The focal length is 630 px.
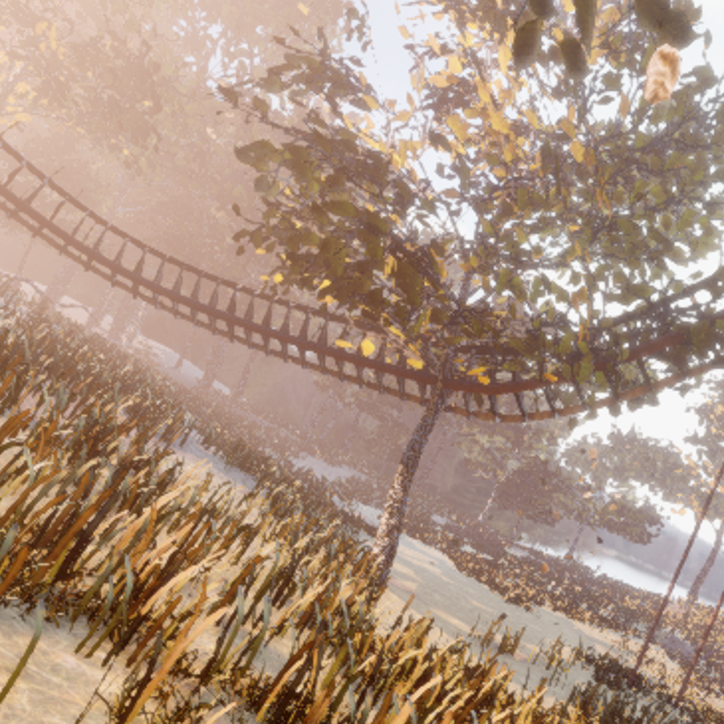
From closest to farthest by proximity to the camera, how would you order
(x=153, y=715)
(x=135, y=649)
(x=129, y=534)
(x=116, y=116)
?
(x=153, y=715), (x=135, y=649), (x=129, y=534), (x=116, y=116)

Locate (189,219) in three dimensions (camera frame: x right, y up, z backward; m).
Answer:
(-15.00, 12.08, -60.56)

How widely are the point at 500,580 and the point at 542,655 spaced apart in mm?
13209

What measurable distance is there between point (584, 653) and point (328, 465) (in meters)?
44.9

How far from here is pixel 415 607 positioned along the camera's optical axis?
2051 centimetres

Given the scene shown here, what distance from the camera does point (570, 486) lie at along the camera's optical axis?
75811 mm

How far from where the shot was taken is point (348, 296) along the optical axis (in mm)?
17759

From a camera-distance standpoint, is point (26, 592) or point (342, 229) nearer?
point (26, 592)

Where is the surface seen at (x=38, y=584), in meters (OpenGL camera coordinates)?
(-2.99, -2.11, -5.92)

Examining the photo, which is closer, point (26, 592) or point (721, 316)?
point (26, 592)

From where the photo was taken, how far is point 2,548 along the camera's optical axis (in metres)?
5.38

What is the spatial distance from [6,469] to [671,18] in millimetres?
8138

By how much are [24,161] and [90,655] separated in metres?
24.5

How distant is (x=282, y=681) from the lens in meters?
6.31

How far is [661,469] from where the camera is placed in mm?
74352

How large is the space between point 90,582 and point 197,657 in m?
1.56

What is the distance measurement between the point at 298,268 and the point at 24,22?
2915cm

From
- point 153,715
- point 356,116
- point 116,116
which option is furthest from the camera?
point 356,116

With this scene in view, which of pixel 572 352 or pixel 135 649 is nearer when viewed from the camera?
pixel 135 649

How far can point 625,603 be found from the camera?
1867 inches

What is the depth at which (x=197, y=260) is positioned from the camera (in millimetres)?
60529

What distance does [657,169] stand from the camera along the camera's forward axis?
700 inches

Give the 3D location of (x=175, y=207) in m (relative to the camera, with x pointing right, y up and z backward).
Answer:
(-15.92, 12.88, -59.68)
